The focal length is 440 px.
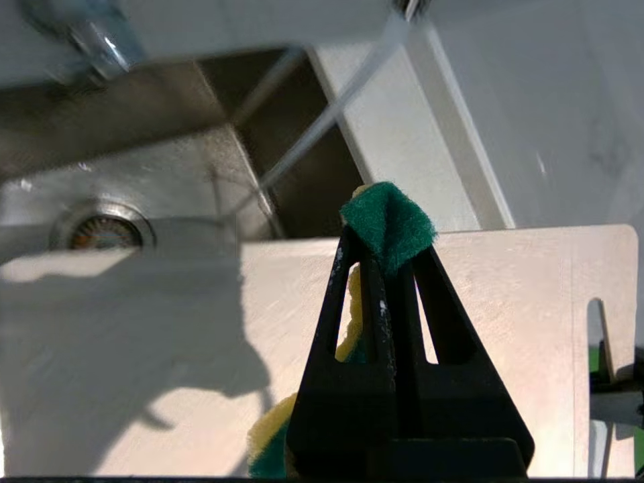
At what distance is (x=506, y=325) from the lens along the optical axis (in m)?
0.290

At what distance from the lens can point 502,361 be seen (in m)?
0.290

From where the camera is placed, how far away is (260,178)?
27.74 inches

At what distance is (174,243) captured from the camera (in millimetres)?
624

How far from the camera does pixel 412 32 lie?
0.610m

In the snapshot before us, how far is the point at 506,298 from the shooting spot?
292 mm
